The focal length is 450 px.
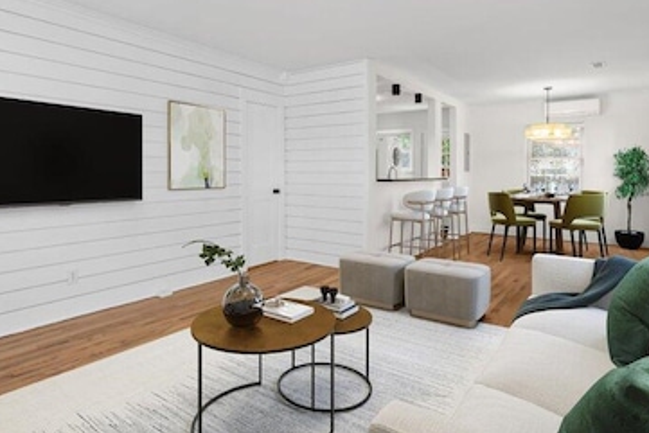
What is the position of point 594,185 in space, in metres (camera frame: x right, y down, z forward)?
(4.75, -0.61, 8.33)

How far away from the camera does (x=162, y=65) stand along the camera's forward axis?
171 inches

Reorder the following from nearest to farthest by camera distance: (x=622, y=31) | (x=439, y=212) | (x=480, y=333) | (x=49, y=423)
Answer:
(x=49, y=423)
(x=480, y=333)
(x=622, y=31)
(x=439, y=212)

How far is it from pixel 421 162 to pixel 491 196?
2.40 m

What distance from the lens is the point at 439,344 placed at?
3386 mm

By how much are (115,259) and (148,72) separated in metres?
1.82

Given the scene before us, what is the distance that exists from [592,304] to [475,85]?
16.8 feet

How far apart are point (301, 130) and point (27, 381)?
418 centimetres

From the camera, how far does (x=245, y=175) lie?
5530mm

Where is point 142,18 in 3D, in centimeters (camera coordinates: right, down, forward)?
(-168, -183, 385)

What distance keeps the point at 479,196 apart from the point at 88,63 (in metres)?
7.72

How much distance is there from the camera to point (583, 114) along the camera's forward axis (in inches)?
318

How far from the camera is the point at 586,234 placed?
8.63 metres

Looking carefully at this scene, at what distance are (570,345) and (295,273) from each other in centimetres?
351

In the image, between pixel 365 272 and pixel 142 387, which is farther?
pixel 365 272

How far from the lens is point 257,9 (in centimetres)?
366

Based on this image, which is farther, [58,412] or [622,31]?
[622,31]

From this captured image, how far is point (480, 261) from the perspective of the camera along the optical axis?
251 inches

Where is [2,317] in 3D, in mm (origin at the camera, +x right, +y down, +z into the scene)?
(-2429, 737, 3375)

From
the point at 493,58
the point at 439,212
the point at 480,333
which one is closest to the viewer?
the point at 480,333

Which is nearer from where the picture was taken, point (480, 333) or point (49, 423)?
point (49, 423)

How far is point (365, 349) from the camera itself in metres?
3.03

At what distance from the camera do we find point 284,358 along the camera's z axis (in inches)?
123
